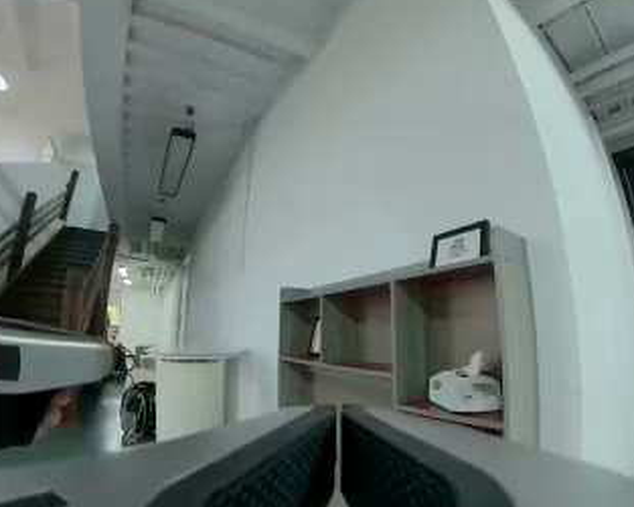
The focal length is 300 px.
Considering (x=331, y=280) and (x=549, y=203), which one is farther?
(x=331, y=280)

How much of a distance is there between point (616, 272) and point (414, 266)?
2.166 ft

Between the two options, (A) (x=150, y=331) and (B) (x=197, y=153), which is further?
(A) (x=150, y=331)

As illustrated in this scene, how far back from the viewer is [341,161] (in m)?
1.20

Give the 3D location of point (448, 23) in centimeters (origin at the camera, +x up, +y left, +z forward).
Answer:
(71.4, -39.1, 76.3)

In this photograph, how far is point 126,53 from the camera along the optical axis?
1.73 m

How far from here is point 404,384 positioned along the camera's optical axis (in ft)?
1.99

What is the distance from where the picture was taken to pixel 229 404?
2078 millimetres

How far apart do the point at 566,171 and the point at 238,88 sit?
2.22 meters

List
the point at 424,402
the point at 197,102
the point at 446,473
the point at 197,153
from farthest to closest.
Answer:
the point at 197,153
the point at 197,102
the point at 424,402
the point at 446,473

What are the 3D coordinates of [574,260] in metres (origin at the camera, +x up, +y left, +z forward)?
(-0.011, -0.471, 0.453)

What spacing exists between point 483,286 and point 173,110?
2.67 meters

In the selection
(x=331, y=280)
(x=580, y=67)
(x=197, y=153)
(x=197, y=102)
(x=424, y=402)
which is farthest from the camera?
(x=197, y=153)

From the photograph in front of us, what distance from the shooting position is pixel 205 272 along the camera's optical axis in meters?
3.58

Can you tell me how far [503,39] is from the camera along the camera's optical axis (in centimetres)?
59.6

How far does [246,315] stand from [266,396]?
1.961 feet

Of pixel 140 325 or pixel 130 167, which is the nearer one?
pixel 130 167

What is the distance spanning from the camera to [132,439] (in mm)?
1885

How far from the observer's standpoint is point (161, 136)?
268.7 centimetres

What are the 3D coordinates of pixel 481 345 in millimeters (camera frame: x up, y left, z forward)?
(-195, -343, 573)

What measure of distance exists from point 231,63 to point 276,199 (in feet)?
3.47

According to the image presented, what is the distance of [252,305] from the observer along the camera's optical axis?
1.88 metres

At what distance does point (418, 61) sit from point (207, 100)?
191.8 centimetres
